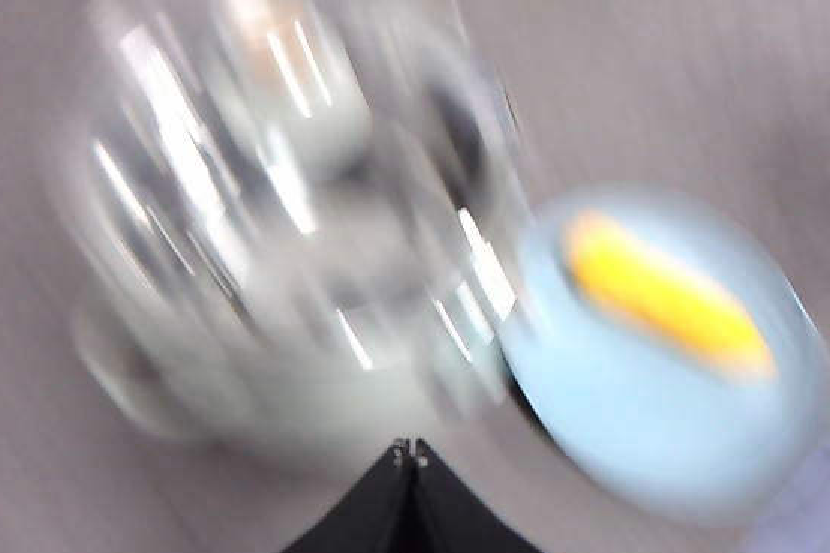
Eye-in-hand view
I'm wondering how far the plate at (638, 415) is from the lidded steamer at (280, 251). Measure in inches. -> 10.4
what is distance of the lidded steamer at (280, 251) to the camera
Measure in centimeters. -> 47.7
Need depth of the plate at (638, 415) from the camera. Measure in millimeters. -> 435
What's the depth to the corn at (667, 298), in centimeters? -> 45.2
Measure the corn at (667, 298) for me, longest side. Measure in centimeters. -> 16.0
